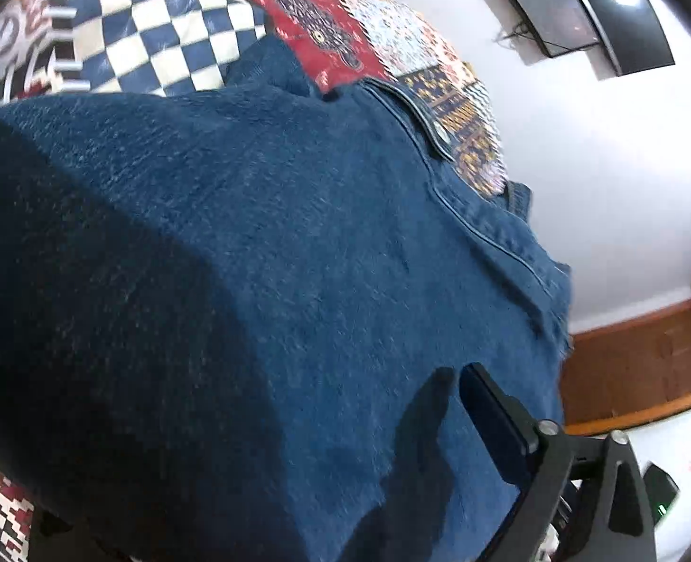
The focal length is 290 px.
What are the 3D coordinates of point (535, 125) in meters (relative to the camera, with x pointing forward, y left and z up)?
(1.003, -0.887, 0.725)

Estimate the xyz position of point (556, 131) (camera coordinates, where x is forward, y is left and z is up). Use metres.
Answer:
(0.971, -0.995, 0.705)

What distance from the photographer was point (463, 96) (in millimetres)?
382

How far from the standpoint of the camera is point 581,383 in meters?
1.45

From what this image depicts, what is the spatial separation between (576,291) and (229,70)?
2.27 meters

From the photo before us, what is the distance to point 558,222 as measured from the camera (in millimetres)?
1312

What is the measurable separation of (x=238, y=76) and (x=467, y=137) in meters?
0.37

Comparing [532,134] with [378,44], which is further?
[532,134]

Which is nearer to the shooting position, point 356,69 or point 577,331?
point 356,69

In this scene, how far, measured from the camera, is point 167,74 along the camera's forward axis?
77mm

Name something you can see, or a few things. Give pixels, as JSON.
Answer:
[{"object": "screen", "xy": [587, 20]}, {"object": "denim", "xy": [294, 261]}]

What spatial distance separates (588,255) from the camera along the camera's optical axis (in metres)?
1.36

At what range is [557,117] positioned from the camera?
3.001ft

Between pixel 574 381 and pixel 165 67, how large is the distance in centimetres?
235.3

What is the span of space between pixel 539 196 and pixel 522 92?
0.57 metres

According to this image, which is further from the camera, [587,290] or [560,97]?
[587,290]

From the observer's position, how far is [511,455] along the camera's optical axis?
6.5 cm

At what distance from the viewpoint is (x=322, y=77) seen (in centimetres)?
14.4
